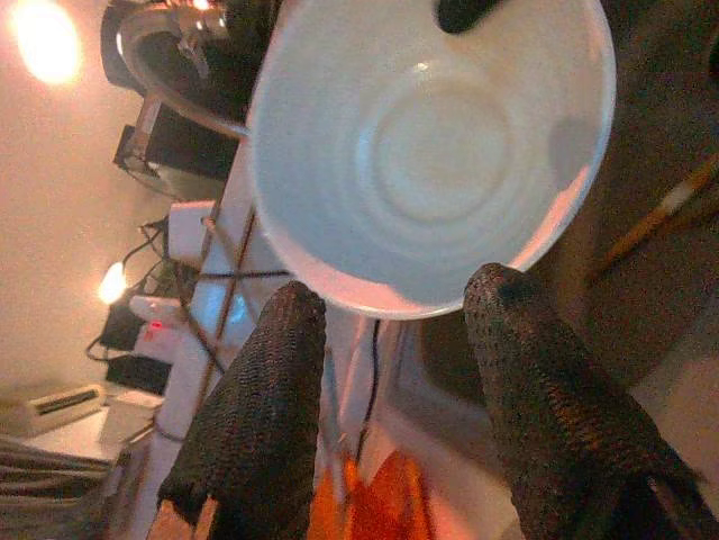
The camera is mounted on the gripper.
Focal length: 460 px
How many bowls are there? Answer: There is one bowl.
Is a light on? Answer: Yes, a light is on.
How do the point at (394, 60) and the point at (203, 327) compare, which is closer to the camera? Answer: the point at (394, 60)
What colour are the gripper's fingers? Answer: The gripper's fingers are black.
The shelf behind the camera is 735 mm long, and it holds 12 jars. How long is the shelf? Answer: The shelf is 735 mm long.
